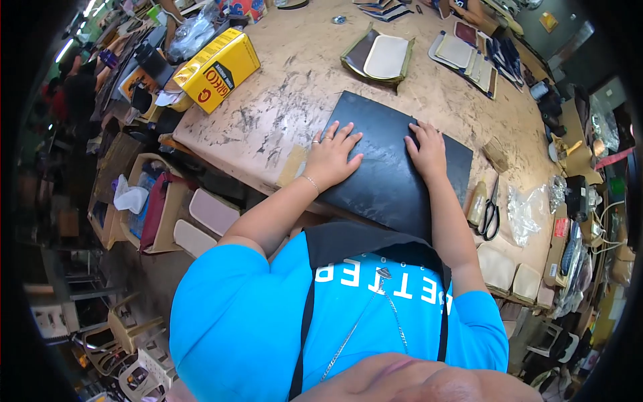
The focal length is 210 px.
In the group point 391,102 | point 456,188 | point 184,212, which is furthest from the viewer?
point 184,212

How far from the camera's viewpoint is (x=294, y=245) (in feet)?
1.09

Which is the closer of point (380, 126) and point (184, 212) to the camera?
point (380, 126)

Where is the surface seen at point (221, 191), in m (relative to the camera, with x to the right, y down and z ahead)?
(-0.659, -0.041, 1.162)

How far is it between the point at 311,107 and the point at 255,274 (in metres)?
0.45

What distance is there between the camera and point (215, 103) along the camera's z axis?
50.0 centimetres

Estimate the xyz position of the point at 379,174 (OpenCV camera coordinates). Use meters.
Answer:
(0.123, -0.054, 0.468)

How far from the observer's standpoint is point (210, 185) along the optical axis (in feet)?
3.78

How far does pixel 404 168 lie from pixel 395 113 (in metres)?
0.15

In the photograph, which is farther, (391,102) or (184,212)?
(184,212)

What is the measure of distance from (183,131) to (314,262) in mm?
593

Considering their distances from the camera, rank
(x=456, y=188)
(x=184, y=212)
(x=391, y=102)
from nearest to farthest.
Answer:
(x=456, y=188) < (x=391, y=102) < (x=184, y=212)

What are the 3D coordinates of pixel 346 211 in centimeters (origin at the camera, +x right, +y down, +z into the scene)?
(4.5, 2.9, 46.9)

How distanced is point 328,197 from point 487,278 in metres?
0.52

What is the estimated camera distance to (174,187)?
628mm

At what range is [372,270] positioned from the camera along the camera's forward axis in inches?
10.26

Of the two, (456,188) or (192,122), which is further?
(192,122)

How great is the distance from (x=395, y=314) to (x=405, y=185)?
1.058ft

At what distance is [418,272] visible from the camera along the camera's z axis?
0.849 ft

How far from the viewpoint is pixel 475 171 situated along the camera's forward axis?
48.2cm

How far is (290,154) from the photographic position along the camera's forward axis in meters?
0.50

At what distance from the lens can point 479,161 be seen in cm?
48.5

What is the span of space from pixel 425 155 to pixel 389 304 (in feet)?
1.12
